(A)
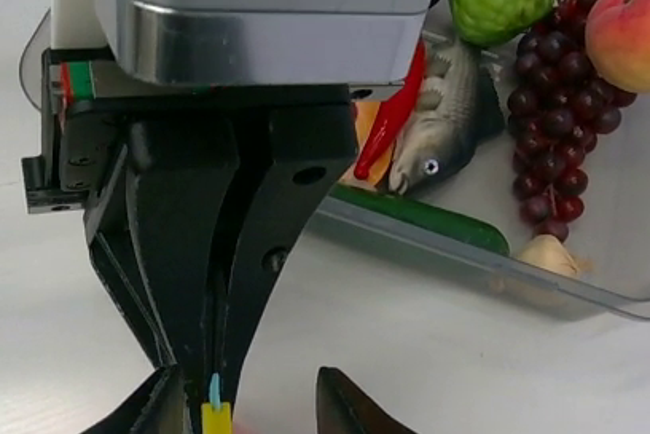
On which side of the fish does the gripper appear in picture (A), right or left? left
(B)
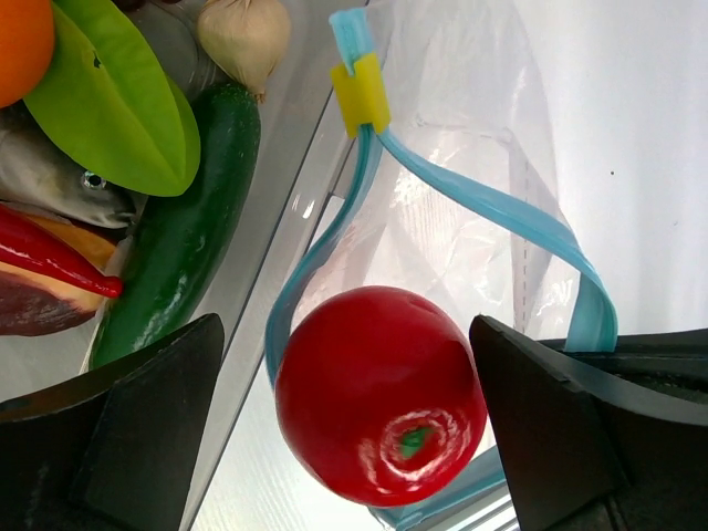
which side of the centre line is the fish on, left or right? left
